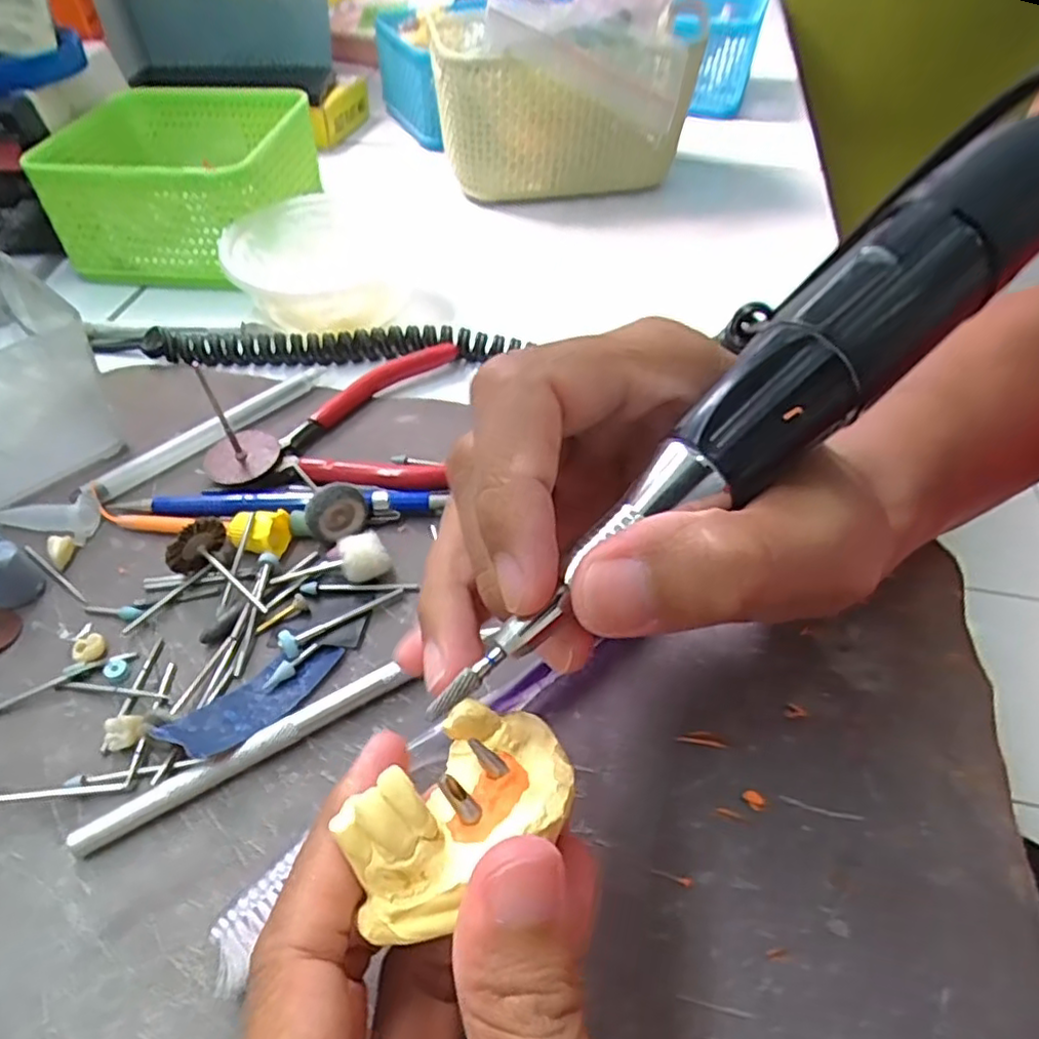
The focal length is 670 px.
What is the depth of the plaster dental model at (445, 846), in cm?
12.9
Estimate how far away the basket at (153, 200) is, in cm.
40.8
